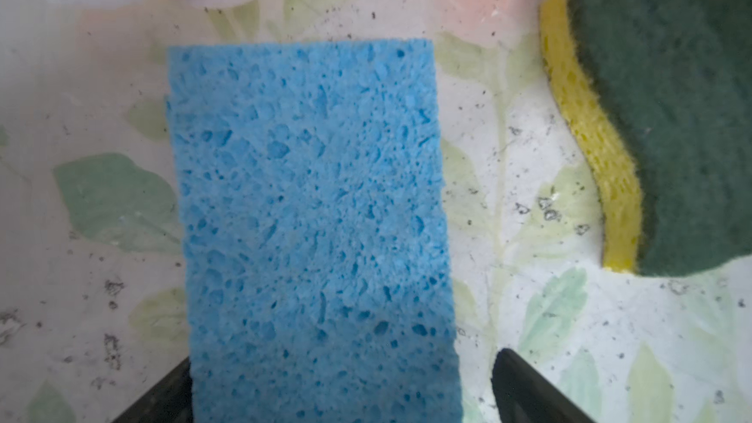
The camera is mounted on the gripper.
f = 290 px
Q1. In a horizontally flipped copy of this photo, which side would the yellow sponge at (598, 140) be on compared with the blue sponge at (305, 127), right or left?
A1. left

Q2. Suppose someone at the camera is told the blue sponge at (305, 127) is rightward of the yellow sponge at (598, 140). Were they told the truth?
A2. no

